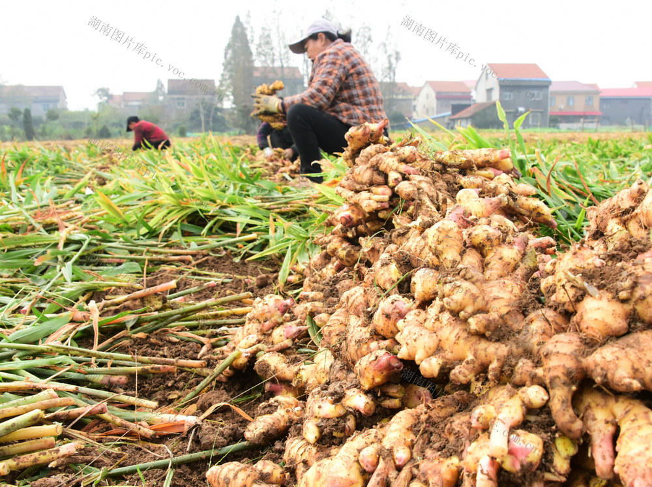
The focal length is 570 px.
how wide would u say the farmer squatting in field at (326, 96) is Approximately 2.4 ft.
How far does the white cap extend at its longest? Approximately 0.9 ft.
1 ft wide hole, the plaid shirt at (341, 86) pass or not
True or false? False.
